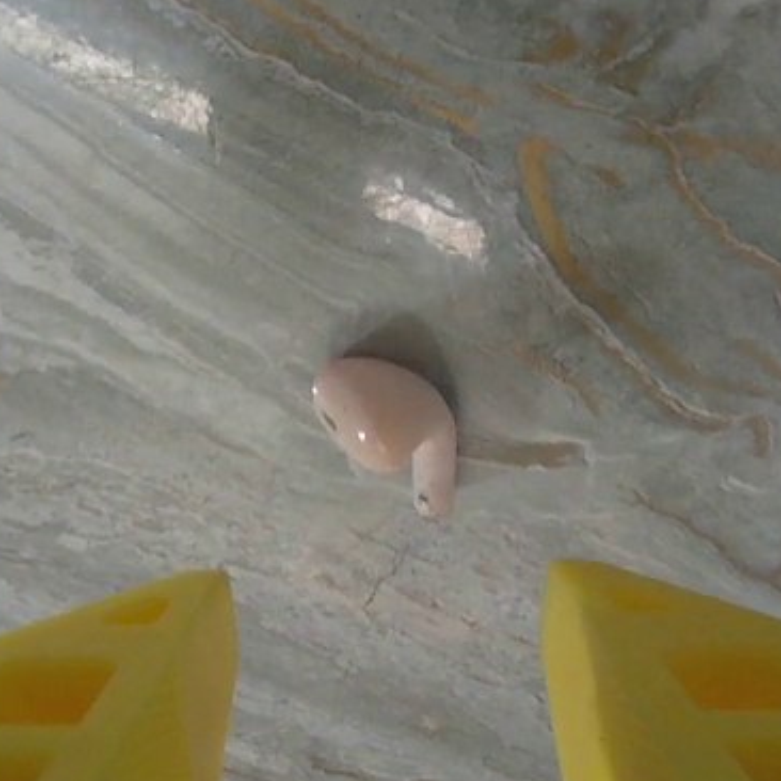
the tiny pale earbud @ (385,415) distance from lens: 10.9 cm
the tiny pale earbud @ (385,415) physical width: 1.5 cm
